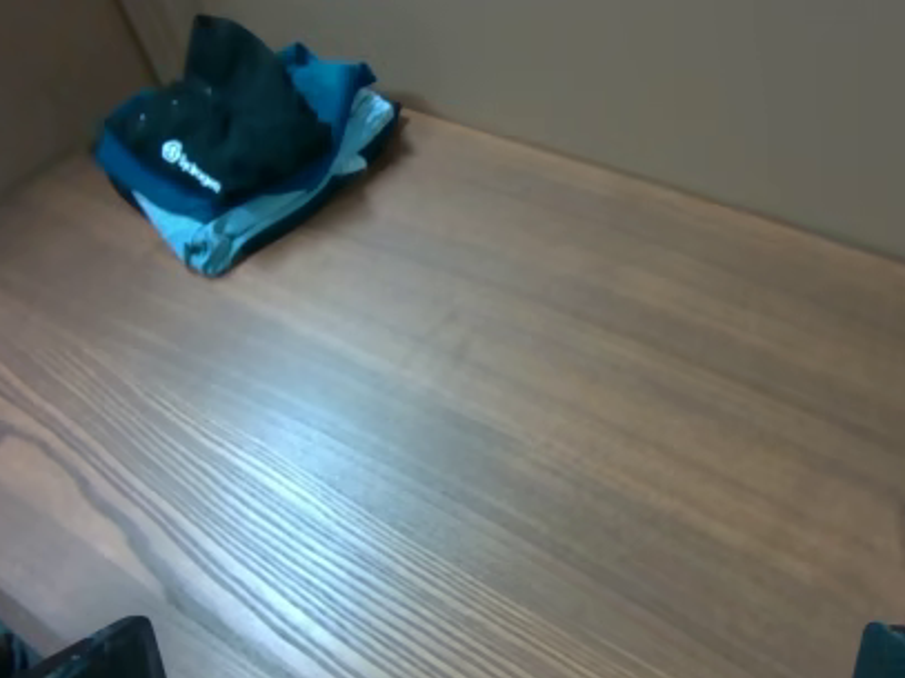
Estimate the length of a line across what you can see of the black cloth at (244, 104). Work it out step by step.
True span: about 17.7 cm
Edges: (178, 183), (281, 61)
Apparent span = sqrt((281 - 178)^2 + (183 - 61)^2) = 160 px
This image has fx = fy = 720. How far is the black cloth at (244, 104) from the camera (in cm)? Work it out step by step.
Depth = focal length * true span / apparent span = 720 * 17.7 / 160 = 79.7 cm
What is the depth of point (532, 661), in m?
0.527
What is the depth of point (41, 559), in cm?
59.9
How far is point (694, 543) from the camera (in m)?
0.575
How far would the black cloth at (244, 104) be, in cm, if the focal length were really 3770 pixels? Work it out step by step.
Depth = focal length * true span / apparent span = 3770 * 17.7 / 160 = 417.1 cm
